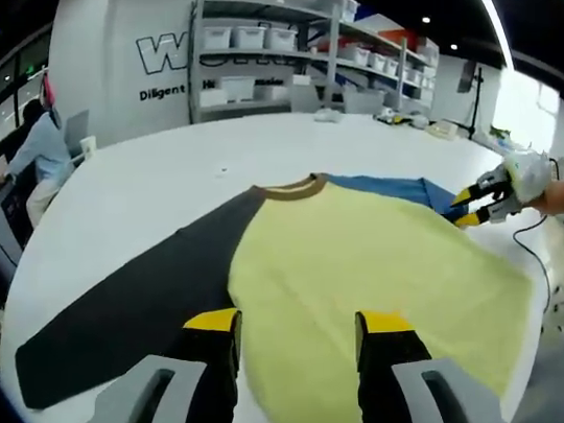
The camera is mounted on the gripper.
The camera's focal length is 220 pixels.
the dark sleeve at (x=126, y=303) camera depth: 0.171 metres
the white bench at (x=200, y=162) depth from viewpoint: 0.482 metres
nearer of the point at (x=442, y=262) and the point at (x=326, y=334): the point at (x=326, y=334)
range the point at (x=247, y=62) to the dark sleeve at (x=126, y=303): 2.821 metres
